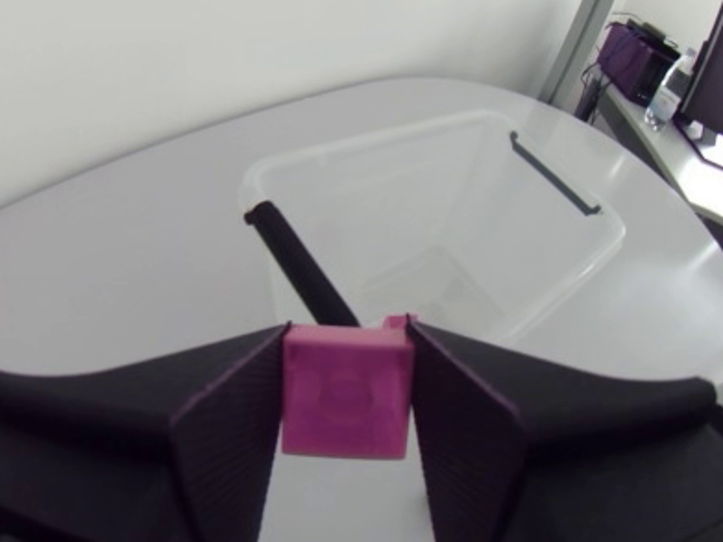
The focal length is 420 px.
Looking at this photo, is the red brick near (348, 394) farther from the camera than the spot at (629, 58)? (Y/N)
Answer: N
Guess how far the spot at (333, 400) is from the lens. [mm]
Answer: Approximately 99 millimeters.
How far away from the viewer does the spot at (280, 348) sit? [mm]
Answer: The spot at (280, 348) sits about 94 millimeters away.
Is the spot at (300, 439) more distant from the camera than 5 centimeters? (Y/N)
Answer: Y
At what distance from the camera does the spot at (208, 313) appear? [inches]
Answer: It's roughly 15.3 inches from the lens.
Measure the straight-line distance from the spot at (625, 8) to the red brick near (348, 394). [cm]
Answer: It's about 232.2 centimeters.
